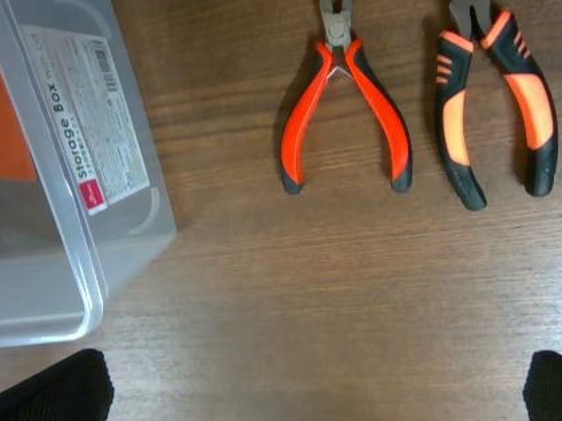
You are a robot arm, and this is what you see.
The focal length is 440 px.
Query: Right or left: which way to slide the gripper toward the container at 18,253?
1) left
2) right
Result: 1
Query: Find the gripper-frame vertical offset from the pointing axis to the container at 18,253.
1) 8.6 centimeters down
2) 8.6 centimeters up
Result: 1
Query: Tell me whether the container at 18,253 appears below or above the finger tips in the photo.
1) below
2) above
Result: 2
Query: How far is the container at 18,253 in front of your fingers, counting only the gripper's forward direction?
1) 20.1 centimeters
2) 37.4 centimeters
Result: 1
